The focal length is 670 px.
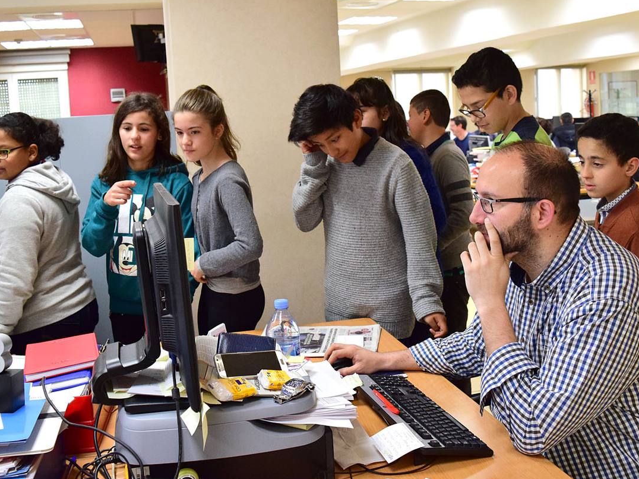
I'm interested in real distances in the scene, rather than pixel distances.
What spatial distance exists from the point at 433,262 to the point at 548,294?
76 cm

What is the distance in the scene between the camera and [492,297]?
141 cm

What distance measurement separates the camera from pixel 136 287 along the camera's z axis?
7.71 ft

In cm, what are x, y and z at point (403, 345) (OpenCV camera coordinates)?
(26, 33, 207)

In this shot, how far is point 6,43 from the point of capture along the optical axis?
9455 millimetres

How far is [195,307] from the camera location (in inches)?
136

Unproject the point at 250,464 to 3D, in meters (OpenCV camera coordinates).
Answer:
(-0.13, 0.41, 1.21)

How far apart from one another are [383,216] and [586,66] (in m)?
16.0

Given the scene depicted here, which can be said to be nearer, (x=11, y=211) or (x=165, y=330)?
(x=165, y=330)

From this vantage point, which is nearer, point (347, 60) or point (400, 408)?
point (400, 408)

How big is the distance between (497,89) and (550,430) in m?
1.51

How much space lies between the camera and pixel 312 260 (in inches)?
143

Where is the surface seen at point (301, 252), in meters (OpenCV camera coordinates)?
(-0.10, 0.07, 3.60)

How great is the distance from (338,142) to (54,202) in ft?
3.27

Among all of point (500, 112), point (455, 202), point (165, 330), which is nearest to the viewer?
point (165, 330)

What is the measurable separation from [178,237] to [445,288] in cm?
202

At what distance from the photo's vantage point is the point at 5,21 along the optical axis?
7.90 metres

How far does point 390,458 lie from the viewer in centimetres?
133

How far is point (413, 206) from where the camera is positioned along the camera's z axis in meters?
2.20

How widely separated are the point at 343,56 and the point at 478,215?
1289cm

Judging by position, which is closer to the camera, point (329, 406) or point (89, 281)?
point (329, 406)

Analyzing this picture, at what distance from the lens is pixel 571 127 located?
29.0ft

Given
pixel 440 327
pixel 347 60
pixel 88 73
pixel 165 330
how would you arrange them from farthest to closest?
pixel 347 60 → pixel 88 73 → pixel 440 327 → pixel 165 330
